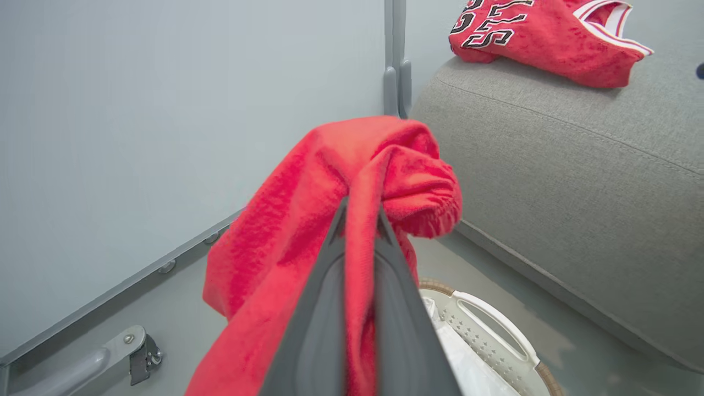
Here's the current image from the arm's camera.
**Question:** Compared with the shorts seen at (330, 192), is pixel (505, 375) closer to the camera?
**Answer:** No.

**Question:** Camera-to-pixel (356, 135) range? Report lengths in centimeters.
**Answer:** About 11.0 cm from the camera.

**Question:** Taking 85 cm as the threshold, is pixel (335, 72) beyond it from the camera?
**Answer:** No.

**Question:** Is pixel (245, 286) nearer the camera than pixel (378, 253), or is it the reverse?
**Answer:** I'd say pixel (378, 253).

**Question:** What's the range from the camera to pixel (450, 277)? Report lengths in centimeters.
**Answer:** 52.1 cm from the camera.

